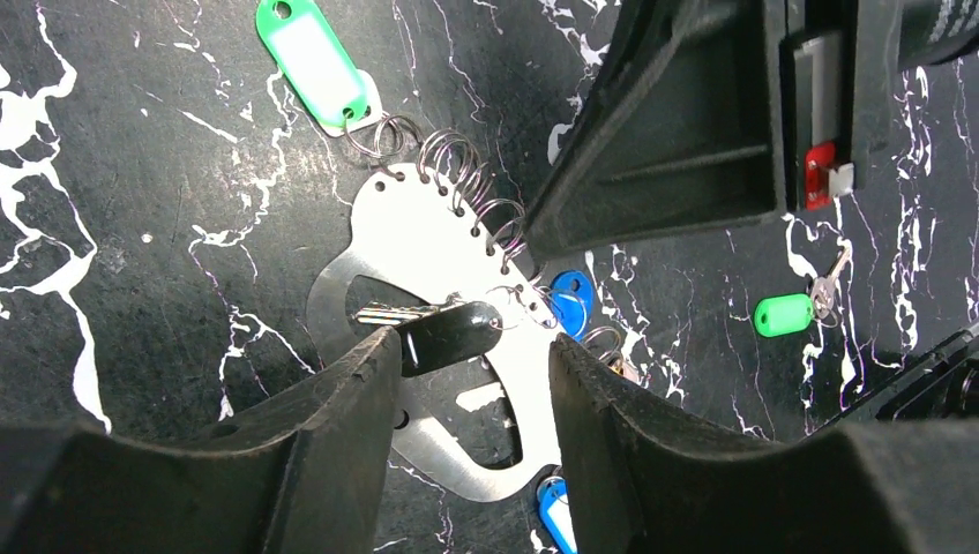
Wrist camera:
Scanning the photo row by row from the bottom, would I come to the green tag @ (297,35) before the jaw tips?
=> no
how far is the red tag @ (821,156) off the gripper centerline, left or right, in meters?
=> right: 0.097
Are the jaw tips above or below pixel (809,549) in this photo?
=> above
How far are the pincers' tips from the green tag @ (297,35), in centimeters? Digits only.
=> 12.0
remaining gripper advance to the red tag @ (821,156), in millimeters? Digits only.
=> 33
